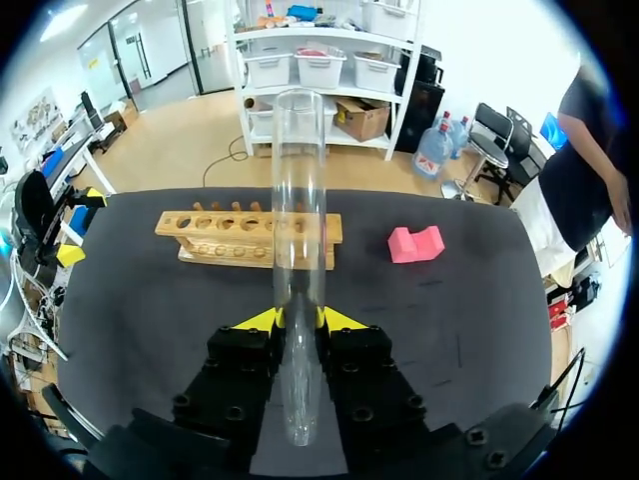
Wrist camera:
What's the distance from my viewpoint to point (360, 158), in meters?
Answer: About 1.609 meters.
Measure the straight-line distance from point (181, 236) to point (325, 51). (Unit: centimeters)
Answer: ~124.6 centimeters
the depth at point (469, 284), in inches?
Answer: Roughly 11.0 inches.
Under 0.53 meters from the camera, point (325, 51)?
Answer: No
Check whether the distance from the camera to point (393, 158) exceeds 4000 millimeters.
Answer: No
